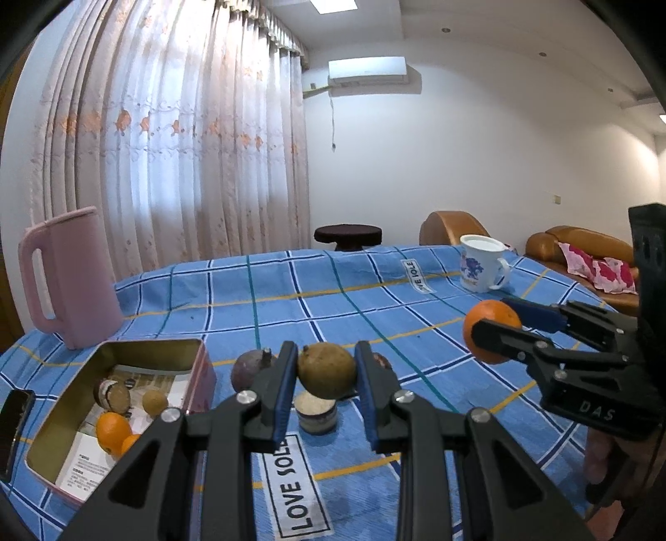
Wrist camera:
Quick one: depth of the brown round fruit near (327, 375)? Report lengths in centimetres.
10.1 centimetres
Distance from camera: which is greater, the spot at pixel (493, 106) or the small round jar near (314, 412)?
the spot at pixel (493, 106)
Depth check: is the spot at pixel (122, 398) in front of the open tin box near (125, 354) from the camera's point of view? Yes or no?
yes
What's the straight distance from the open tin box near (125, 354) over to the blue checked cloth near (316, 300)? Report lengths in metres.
0.305 metres
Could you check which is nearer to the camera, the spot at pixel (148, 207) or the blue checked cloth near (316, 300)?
the blue checked cloth near (316, 300)
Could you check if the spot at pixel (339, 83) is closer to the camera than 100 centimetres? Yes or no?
no
